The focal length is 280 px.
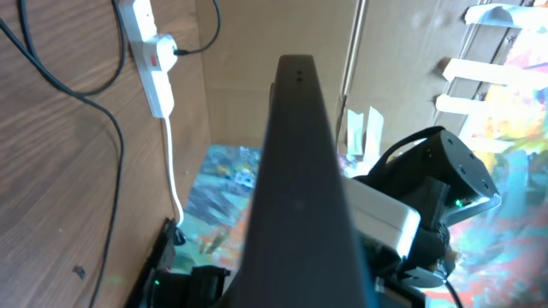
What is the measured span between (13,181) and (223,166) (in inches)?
31.20

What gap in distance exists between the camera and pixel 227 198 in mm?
1158

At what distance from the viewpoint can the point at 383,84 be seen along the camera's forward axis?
33.36 inches

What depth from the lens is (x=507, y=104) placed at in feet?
2.885

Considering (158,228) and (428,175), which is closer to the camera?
(428,175)

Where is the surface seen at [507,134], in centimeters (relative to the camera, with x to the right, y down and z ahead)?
(80.1, -7.0, 94.7)

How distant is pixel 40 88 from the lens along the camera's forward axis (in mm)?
286

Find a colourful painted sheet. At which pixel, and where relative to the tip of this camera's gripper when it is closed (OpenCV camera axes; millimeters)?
(223, 185), offset (-204, 87, 1017)

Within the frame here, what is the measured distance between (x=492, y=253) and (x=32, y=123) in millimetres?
1728

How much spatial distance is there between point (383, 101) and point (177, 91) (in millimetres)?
617

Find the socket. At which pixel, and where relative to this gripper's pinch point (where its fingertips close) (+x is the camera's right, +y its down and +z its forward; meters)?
[160, 97], offset (-0.209, -0.139, 0.411)

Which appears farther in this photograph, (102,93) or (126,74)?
(126,74)

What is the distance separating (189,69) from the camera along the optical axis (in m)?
0.724

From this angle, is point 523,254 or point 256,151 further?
point 523,254

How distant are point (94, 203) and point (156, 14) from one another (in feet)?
1.181

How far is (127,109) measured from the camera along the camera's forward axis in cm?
44.9

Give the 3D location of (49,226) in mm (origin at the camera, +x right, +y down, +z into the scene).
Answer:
(-252, 80, 308)

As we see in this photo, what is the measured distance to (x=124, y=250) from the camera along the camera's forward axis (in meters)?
0.463

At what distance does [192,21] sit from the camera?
0.721 metres
